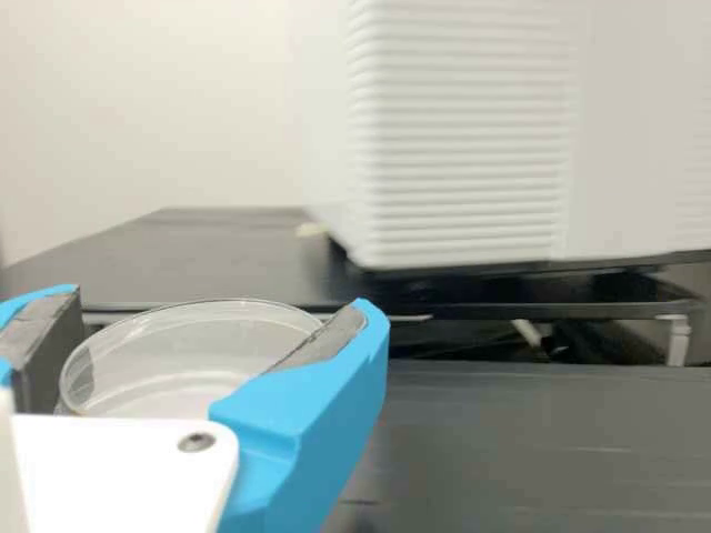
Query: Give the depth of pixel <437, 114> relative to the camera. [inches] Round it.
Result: 11 inches
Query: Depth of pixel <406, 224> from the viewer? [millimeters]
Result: 298 millimeters
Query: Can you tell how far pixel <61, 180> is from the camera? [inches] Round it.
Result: 38 inches
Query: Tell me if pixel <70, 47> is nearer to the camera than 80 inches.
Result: yes
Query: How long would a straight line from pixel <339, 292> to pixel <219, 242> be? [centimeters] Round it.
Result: 27 centimeters
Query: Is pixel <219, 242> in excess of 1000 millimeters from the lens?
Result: no
